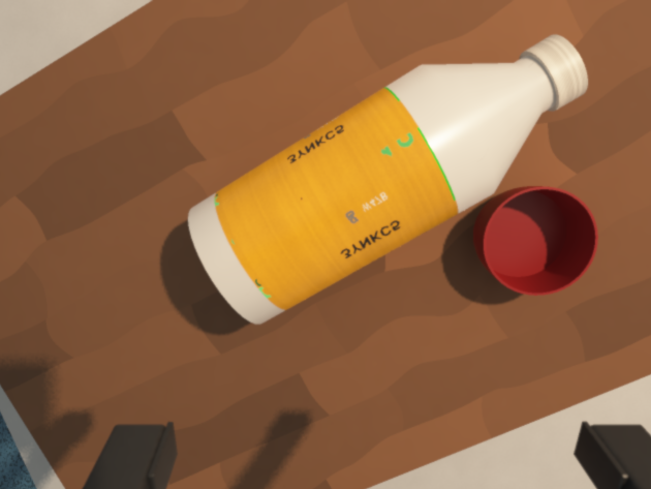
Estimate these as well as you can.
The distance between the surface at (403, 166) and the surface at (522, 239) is 10.5 centimeters.
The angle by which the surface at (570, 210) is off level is 85°.
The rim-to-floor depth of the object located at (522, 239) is 2.7 centimeters.
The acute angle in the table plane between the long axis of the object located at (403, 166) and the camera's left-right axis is 31°.
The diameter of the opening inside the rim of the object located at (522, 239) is 5.1 centimeters.
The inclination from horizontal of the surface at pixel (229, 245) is 15°.
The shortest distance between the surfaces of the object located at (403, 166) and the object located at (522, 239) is 0.9 centimeters.
